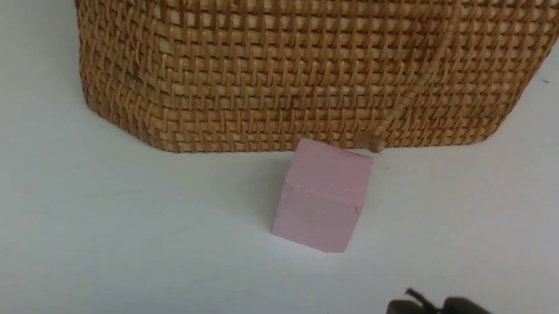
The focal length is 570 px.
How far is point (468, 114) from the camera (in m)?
0.316
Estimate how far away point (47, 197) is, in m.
0.274
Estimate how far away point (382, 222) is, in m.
0.284
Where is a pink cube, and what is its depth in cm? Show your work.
Pixel: (329, 171)
Edges: (308, 246), (337, 147)
Size in the image = sqrt((337 - 308)^2 + (246 - 147)^2) = 103 px
Actual size ≈ 4.7 cm
Distance = focal length * actual size / size in the image = 570 * 4.7 / 103 = 26.0 cm
